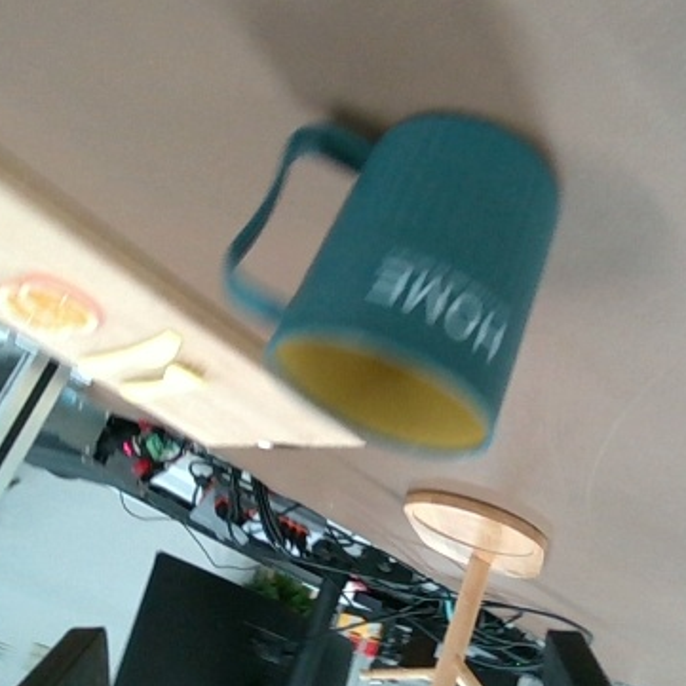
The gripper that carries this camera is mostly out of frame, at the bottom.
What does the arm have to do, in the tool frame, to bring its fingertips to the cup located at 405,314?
You'd move 2.0 cm right, 8.1 cm up and 5.6 cm forward.
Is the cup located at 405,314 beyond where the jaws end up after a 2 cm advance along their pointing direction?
Yes.
